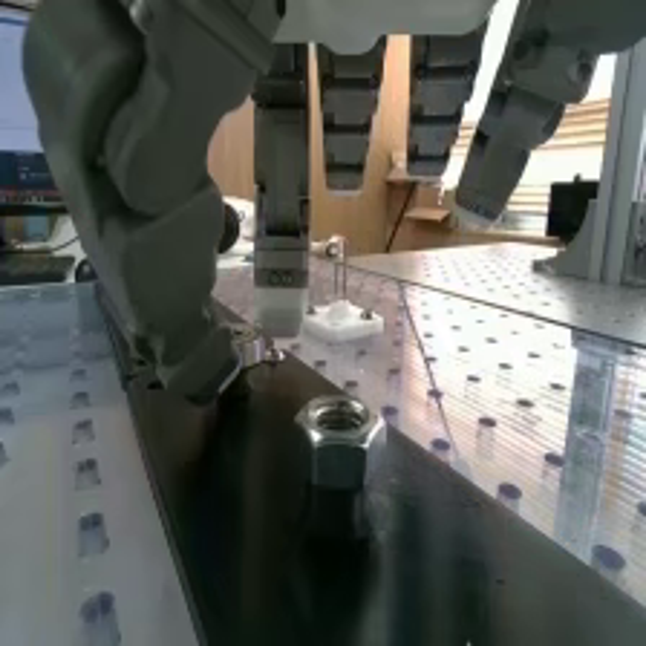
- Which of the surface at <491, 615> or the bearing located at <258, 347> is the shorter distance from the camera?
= surface at <491, 615>
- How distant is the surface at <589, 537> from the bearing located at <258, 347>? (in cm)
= 10.4
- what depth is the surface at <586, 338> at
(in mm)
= 229
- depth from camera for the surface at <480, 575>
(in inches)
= 3.0
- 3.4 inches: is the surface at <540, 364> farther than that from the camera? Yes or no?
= yes
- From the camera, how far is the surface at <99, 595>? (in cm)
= 8.0
